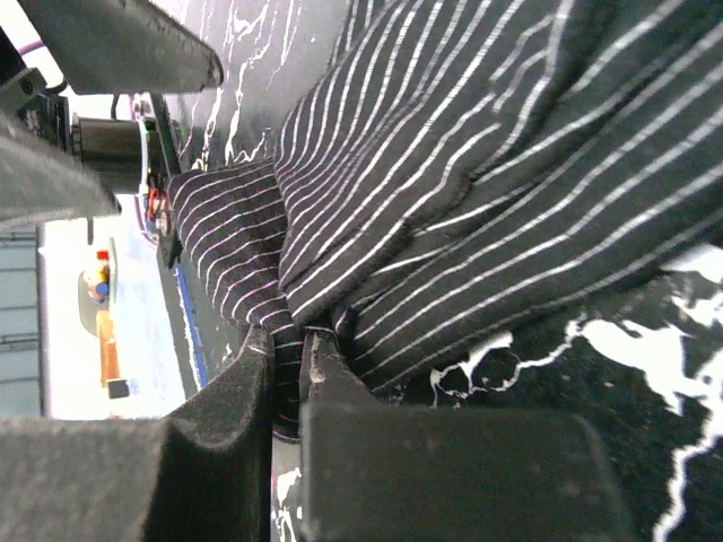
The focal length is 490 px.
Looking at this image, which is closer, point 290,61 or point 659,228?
point 659,228

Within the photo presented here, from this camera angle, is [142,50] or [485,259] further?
[142,50]

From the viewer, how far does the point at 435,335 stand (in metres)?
0.110

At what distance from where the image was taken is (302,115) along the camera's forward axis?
0.481ft

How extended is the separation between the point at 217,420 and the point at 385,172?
6.2 cm

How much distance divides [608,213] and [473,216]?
2.4 cm

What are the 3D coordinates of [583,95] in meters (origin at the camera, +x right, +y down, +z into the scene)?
(0.034, -0.027, 0.077)

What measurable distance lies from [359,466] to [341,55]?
0.403 ft

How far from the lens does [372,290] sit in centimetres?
12.0

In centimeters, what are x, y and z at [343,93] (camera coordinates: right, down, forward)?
(-0.5, -4.7, 12.9)

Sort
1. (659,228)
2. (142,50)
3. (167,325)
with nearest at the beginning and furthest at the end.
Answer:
(659,228), (142,50), (167,325)

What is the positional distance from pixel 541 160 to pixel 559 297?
25 mm

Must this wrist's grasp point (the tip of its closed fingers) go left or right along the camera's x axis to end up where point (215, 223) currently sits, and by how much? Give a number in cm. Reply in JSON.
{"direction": "left", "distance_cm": 2.9}

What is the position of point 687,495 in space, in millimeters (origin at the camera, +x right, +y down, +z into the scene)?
(51, 35, 79)

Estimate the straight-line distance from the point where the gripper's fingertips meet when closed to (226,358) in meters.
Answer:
0.151

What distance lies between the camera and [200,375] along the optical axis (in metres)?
0.326

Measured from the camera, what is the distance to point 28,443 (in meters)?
0.031

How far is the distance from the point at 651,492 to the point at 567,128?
61 millimetres

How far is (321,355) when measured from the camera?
11.3 cm

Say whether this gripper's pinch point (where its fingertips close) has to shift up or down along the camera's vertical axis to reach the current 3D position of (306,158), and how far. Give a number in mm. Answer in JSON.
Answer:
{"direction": "up", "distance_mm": 54}

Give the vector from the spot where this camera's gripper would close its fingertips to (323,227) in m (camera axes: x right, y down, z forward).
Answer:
(0.010, -0.030, -0.026)

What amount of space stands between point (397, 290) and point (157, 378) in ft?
1.428

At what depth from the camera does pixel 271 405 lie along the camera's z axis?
0.271 feet

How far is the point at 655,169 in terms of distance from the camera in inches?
2.91

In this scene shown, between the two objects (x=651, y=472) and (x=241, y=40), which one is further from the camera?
(x=241, y=40)

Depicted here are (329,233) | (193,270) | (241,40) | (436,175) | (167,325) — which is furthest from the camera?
(167,325)

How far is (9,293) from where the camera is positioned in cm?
227.8
